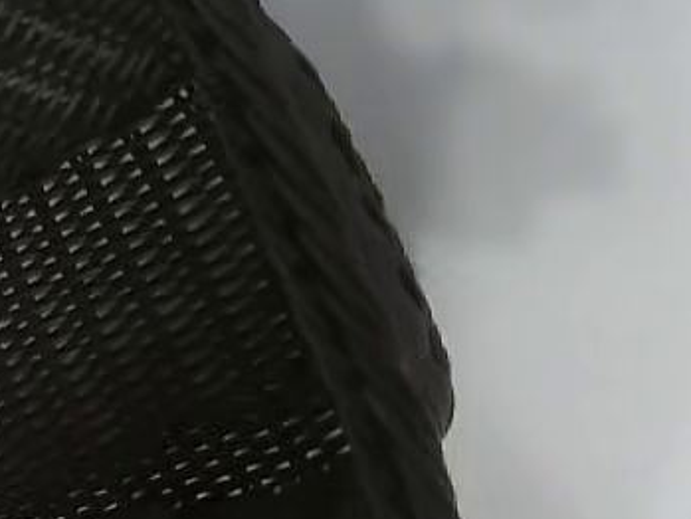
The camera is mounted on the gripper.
The spot at pixel (594,424): more than 20 centimetres from the lens or not? (Y/N)
Y
What's the depth of the spot at pixel (157,226) in this frame? Answer in centimeters. Round it. Answer in a sentence.
The distance from the camera to the spot at pixel (157,226) is 35 centimetres.
Work out how far the spot at pixel (208,365) is from the camera's viewpoint. Answer in centimeters. Round it. Answer in a sentence.
The spot at pixel (208,365) lies at roughly 35 centimetres from the camera.
